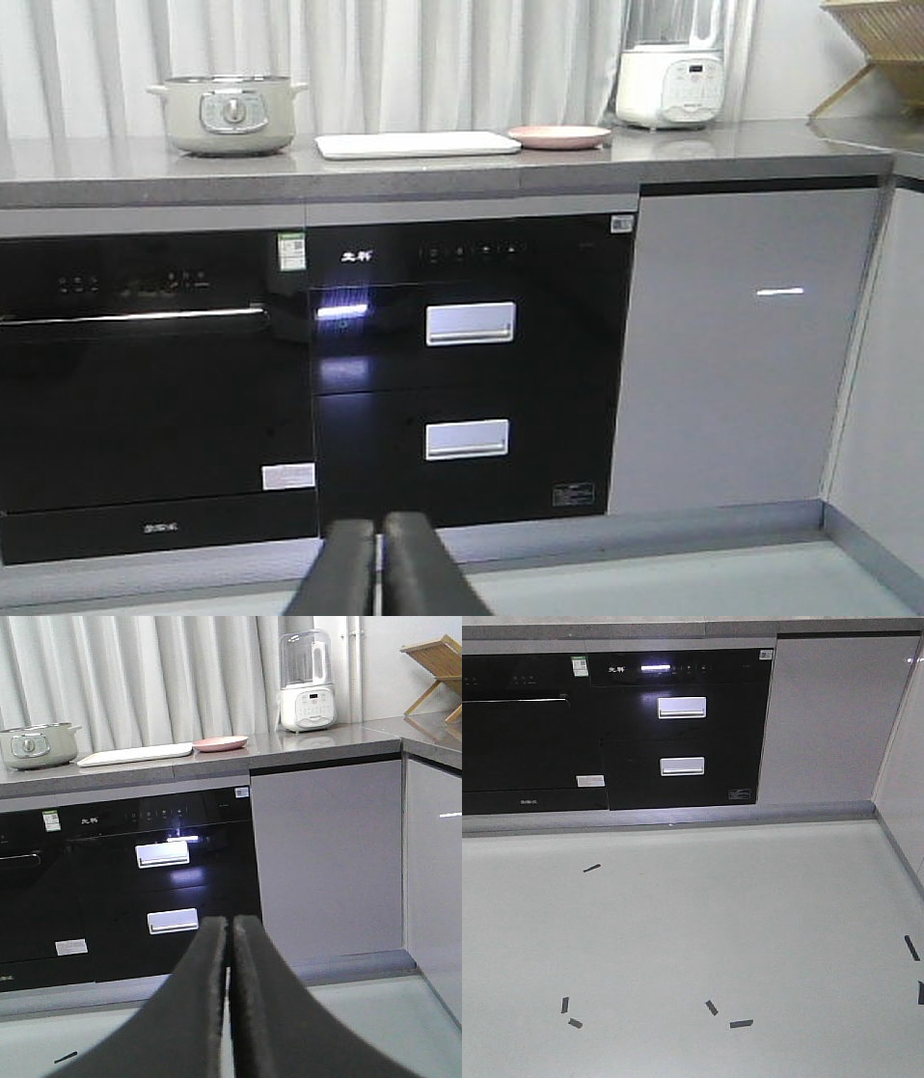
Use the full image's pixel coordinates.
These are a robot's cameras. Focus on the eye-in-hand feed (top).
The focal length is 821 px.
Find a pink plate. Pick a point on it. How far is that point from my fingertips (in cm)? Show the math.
Where the fingertips would meet: pixel (374, 570), depth ≈ 12.0 cm
Pink plate: pixel (562, 137), depth ≈ 155.4 cm
Ahead = object depth − fingertip depth = 155.4 − 12.0 = 143.4 cm
Right of the fingertips ≈ 35.6 cm
Down from the fingertips ≈ -46.0 cm
Straight-line distance = √(ahead² + right² + down²) = √(143.4² + 35.6² + (-46.0)²) = 154.7 cm
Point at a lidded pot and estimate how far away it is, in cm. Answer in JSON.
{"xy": [230, 112], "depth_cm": 147.6}
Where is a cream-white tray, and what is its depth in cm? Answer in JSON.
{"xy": [418, 144], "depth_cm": 164.9}
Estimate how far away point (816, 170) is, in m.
1.46
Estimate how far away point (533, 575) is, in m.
1.69
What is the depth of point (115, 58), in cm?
184.7
